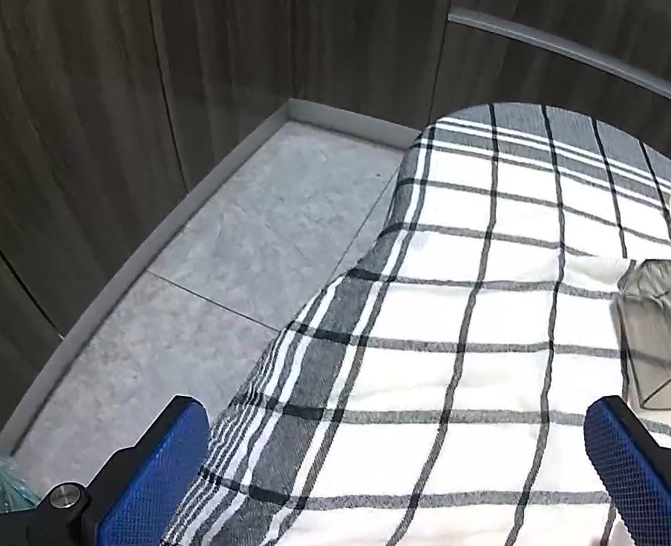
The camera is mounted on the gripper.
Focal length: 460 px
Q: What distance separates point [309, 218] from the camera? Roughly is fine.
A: Maybe 105 cm.
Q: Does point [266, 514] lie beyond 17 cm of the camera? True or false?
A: true
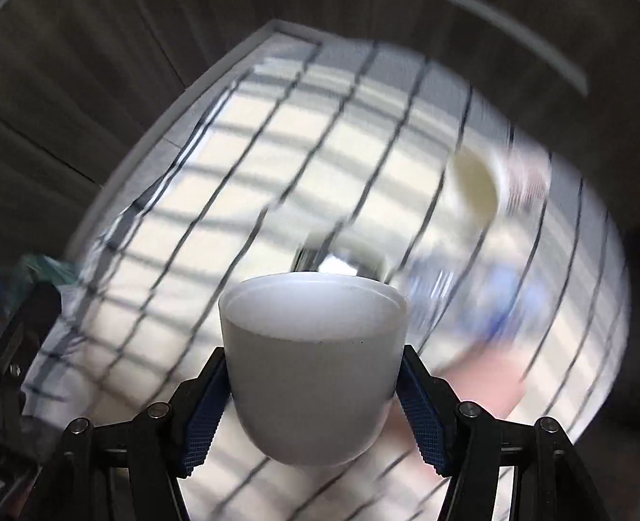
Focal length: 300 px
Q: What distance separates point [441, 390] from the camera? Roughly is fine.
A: Maybe 8 cm.
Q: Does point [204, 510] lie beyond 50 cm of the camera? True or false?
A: false
